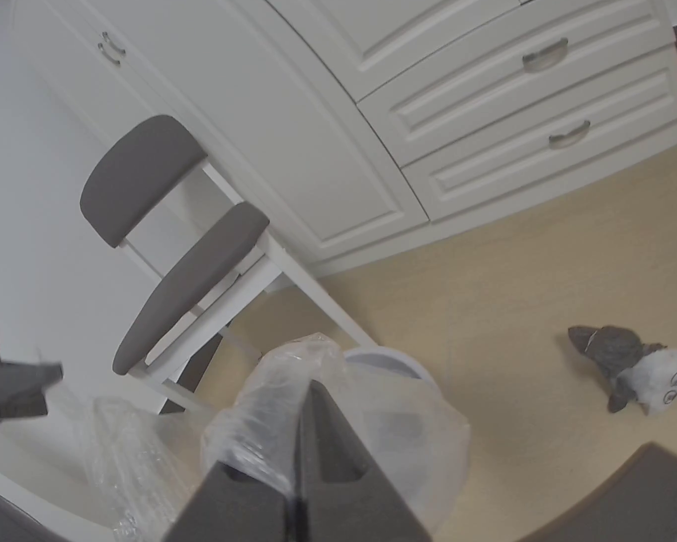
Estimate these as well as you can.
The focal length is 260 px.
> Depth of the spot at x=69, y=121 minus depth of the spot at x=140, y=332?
The additional distance from the camera to the spot at x=69, y=121, beyond the spot at x=140, y=332, is 0.232 metres.
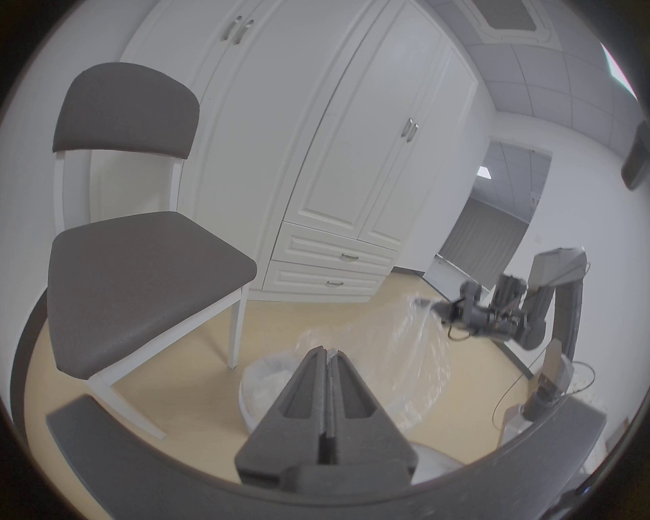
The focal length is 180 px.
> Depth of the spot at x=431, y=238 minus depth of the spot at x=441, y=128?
The additional distance from the camera to the spot at x=431, y=238, beyond the spot at x=441, y=128, is 1.441 metres.
